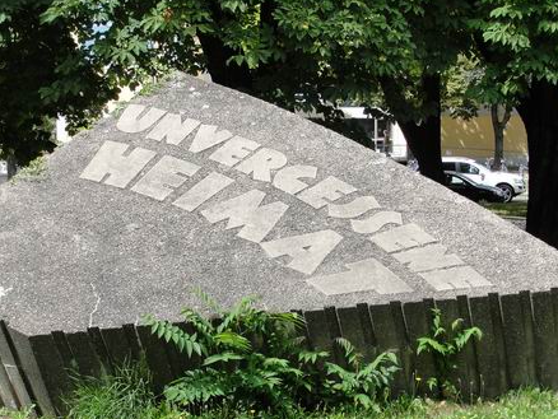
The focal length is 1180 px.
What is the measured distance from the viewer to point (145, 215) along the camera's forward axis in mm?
7570

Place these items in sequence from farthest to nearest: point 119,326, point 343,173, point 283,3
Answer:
point 283,3, point 343,173, point 119,326

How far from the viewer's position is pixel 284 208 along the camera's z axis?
7638mm

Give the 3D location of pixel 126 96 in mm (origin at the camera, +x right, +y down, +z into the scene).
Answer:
(-3562, -2652, 27595)

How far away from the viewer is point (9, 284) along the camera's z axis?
273 inches

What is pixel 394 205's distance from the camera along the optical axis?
776cm

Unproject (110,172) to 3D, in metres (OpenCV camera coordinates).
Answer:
(-1.15, -0.25, 8.04)

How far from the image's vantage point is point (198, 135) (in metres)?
8.41

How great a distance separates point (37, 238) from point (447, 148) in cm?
6130

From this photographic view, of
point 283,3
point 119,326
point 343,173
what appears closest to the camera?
point 119,326

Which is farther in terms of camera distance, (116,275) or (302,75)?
(302,75)

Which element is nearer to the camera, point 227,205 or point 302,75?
point 227,205

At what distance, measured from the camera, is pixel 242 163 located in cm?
808

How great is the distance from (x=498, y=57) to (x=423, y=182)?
31.1ft

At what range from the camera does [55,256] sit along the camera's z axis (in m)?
7.18

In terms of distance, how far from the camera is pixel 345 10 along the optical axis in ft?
49.8

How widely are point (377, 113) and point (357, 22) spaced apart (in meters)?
3.64

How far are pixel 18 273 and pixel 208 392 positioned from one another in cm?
142

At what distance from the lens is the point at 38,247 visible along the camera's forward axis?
7262mm

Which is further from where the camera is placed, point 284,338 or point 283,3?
point 283,3

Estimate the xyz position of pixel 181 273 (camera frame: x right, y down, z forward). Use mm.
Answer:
(-586, 383, 7069)

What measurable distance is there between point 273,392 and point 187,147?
7.65ft

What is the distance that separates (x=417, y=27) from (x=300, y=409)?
34.2ft
